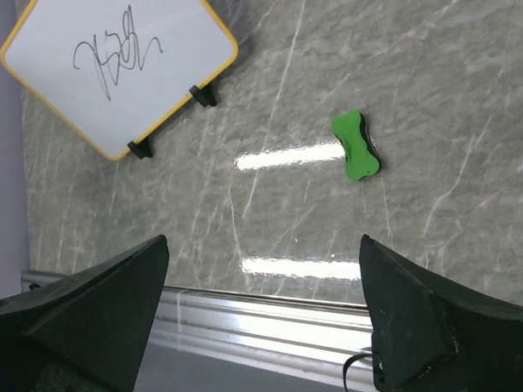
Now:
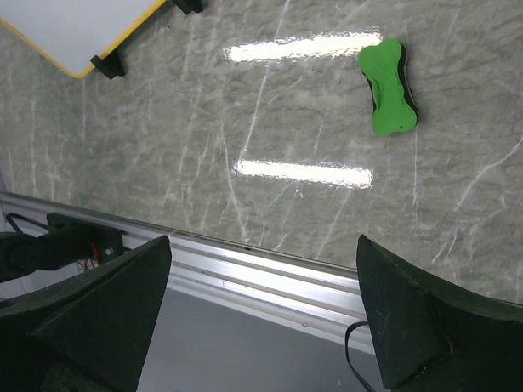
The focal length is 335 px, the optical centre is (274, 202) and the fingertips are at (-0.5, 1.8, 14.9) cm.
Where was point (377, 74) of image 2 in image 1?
[346, 135]
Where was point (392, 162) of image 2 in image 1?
[367, 203]
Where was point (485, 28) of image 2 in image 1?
[417, 99]
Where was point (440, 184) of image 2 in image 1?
[407, 217]
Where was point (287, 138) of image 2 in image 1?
[282, 192]
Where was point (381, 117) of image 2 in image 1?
[352, 165]
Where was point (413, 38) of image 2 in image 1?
[369, 110]
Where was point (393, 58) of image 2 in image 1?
[355, 122]
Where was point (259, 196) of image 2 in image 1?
[261, 245]
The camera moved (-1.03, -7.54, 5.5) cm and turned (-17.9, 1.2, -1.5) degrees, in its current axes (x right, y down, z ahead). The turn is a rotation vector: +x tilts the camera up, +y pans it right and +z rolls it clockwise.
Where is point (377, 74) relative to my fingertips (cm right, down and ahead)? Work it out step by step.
Match in image 1: (346, 135)
Lens distortion: small
With the camera's turn undone = (346, 135) rotated by (17.9, -1.2, 1.5) degrees = (350, 18)
Disparity in y = 18 - 74 = -56 px
Pixels from centre = 18 - 202 = -184 px
Depth = (focal length · move down - pixels from centre · move ahead) / disparity = (335 · (-7.54) - (-184) · 5.5) / (-56) = (-2525.9 - (-1012)) / (-56) = -1513.9 / (-56) = 27.0 cm
Right of the camera ≈ 8.5 cm
Down from the camera ≈ -10.4 cm
Offset = (right, down, depth) - fingertips = (8.5, -10.4, 27.0) - (-0.5, 1.8, 14.9) = (9.0, -12.2, 12.1) cm
Between the fingers? no
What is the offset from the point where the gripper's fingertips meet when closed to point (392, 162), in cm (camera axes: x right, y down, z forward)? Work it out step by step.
Match in image 1: (367, 203)
Lens distortion: small
With the camera's turn undone = (367, 203) rotated by (17.9, -1.2, 1.5) degrees = (365, 98)
Disparity in y = 98 - 162 = -64 px
Pixels from centre = 98 - 202 = -104 px
Depth = (focal length · move down - pixels from centre · move ahead) / disparity = (335 · (-7.54) - (-104) · 5.5) / (-64) = (-2525.9 - (-572)) / (-64) = -1953.9 / (-64) = 30.5 cm
Right of the camera = (x - centre x) · depth / focal length = (392 - 274) · 30.5 / 335 = 10.7 cm
Down from the camera = (y - centre y) · depth / focal length = (162 - 202) · 30.5 / 335 = -3.6 cm
Offset = (right, down, depth) - fingertips = (10.7, -3.6, 30.5) - (-0.5, 1.8, 14.9) = (11.2, -5.4, 15.6) cm
Between the fingers? no
